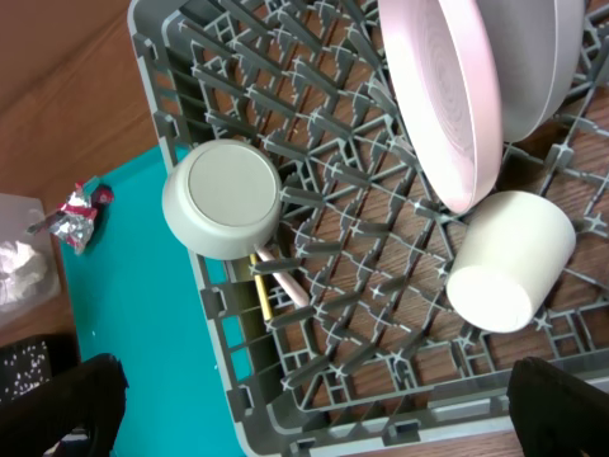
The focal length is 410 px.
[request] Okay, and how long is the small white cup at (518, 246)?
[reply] I'd put the small white cup at (518, 246) at 10.2 cm.
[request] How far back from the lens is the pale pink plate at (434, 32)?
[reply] It's about 30.3 cm away.
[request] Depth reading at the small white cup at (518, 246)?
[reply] It's 26.9 cm away.
